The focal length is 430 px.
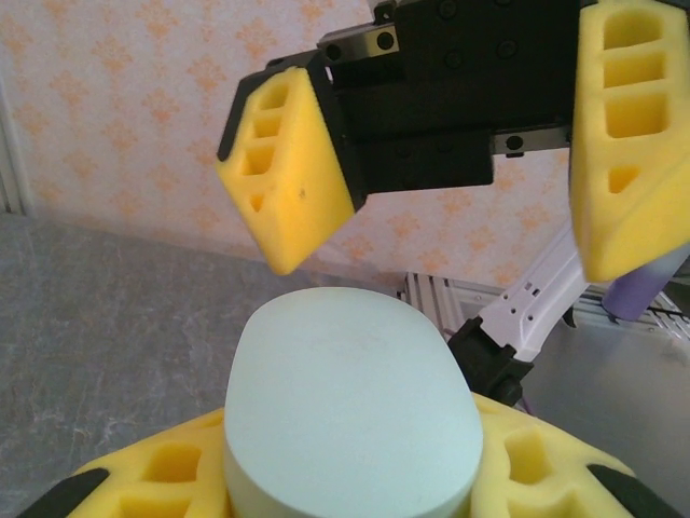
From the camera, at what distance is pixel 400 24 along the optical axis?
0.439 feet

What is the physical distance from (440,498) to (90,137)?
31.60 inches

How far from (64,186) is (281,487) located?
2.812 ft

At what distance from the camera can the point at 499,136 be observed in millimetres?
156

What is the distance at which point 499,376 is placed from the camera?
0.44 metres

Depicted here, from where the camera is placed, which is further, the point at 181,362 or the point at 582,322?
the point at 582,322

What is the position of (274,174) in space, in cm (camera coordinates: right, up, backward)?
(-1.8, 2.3, -11.5)

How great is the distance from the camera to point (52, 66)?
63.5 cm

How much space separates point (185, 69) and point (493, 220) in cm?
55.2

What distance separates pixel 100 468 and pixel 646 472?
67.8 centimetres

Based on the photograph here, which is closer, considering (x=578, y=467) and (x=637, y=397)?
(x=578, y=467)

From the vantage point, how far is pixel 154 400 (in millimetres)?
483

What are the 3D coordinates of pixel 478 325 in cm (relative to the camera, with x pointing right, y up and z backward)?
(15.3, -7.2, -46.8)

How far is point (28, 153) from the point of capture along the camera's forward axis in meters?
0.71

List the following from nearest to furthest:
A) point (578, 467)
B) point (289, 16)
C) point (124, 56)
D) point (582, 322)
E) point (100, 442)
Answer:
point (578, 467) < point (100, 442) < point (289, 16) < point (124, 56) < point (582, 322)

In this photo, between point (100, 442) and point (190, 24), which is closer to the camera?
point (100, 442)

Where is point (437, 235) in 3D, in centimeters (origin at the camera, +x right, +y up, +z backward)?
(17.4, 4.3, -75.9)

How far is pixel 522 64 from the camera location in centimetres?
13.2

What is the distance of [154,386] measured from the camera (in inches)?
19.65

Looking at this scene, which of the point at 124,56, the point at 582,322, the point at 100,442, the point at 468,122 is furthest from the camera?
the point at 582,322

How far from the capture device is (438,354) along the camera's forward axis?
0.08m

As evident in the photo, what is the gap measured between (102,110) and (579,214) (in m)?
0.75

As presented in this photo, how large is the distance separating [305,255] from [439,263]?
693 mm
